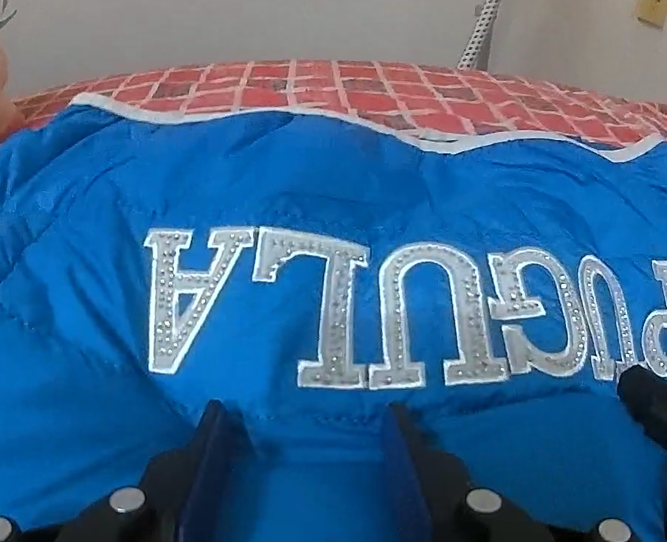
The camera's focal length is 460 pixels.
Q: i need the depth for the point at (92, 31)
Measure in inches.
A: 28.8 in
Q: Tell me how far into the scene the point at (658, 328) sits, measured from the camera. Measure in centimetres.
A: 14.8 cm
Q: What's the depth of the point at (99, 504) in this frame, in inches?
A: 2.6 in
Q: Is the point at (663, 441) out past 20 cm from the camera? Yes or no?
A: no
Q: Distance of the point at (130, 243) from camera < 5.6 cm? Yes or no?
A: no
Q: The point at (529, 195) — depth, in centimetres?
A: 17.9 cm
